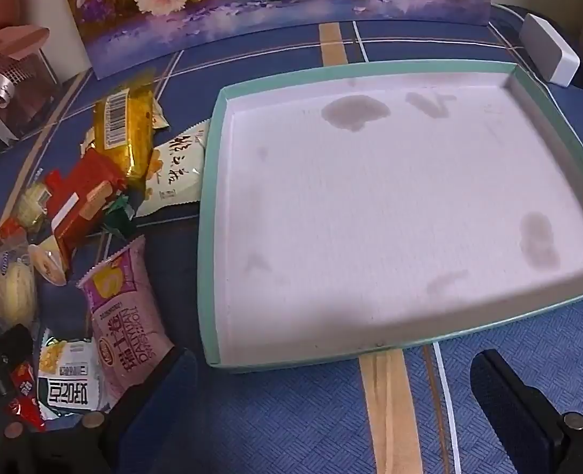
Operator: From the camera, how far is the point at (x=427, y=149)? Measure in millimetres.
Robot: approx. 235mm
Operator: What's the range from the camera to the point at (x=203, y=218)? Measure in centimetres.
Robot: approx. 20.8cm
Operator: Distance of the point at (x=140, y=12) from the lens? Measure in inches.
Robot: approx. 13.6in
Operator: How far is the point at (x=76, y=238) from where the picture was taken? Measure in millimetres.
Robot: approx. 205mm
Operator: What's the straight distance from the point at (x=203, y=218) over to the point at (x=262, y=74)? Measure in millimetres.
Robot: approx. 201mm
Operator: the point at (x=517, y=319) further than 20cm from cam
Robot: nope
